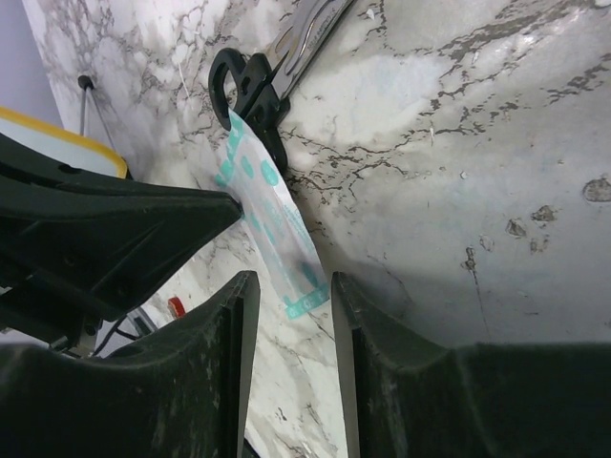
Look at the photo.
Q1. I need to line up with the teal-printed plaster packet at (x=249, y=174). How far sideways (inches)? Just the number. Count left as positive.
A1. +0.8

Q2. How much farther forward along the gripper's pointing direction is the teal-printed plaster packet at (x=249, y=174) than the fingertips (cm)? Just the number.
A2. 4.8

